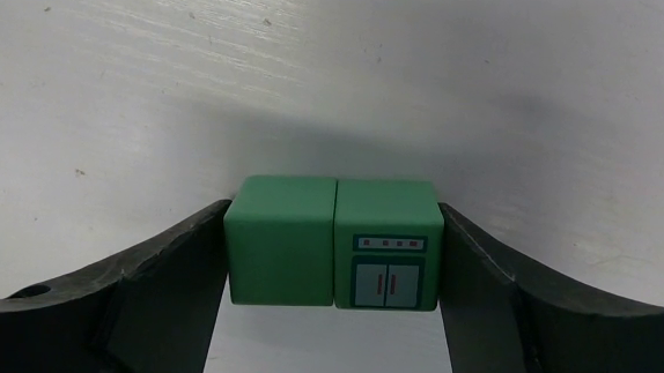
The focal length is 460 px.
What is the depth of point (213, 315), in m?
0.129
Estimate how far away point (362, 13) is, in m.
0.131
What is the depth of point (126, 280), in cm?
8.2
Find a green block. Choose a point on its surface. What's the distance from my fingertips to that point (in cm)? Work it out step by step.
Where the fingertips would meet: pixel (330, 213), depth ≈ 14.9 cm
Green block: pixel (280, 216), depth ≈ 12.2 cm
Forward = object depth − fingertip depth = 12.2 − 14.9 = -2.7 cm
Right of the fingertips ≈ -1.2 cm
Down from the fingertips ≈ -0.3 cm
Total distance = √(forward² + right² + down²) = √((-2.7)² + (-1.2)² + (-0.3)²) = 3.0 cm
